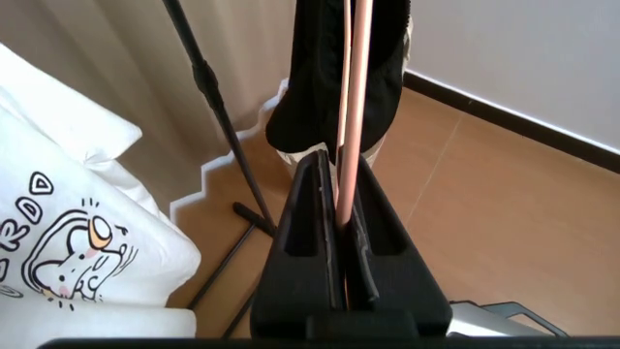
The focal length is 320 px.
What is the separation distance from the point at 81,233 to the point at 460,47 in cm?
137.2

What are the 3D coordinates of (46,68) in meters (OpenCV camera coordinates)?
(-0.538, -0.215, 0.648)

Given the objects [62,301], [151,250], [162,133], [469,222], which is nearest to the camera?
[62,301]

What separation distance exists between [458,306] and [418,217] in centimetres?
47.4

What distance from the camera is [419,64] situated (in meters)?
1.431

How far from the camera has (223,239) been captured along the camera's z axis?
1.217m

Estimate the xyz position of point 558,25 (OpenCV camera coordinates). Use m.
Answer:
(0.810, -0.472, 1.008)

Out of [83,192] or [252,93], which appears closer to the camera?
[83,192]

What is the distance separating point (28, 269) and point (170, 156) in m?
0.746

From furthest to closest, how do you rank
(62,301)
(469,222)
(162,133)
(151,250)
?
(469,222) → (162,133) → (151,250) → (62,301)

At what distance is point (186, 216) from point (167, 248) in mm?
600

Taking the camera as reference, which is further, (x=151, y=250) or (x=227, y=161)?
(x=227, y=161)

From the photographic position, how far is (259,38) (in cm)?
120.0

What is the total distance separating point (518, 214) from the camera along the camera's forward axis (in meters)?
1.218

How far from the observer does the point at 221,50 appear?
1055 millimetres

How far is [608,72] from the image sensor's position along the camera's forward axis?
1024 millimetres

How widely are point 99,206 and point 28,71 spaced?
0.216 m

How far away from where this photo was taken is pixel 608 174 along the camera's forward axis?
1.264 meters

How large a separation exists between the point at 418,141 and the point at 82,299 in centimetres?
132.6

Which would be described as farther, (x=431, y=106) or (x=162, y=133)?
(x=431, y=106)

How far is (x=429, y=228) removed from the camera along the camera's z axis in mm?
1222

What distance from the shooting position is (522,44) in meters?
1.111

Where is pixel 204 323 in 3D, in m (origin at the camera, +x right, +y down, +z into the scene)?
(-0.352, 0.521, 1.078)
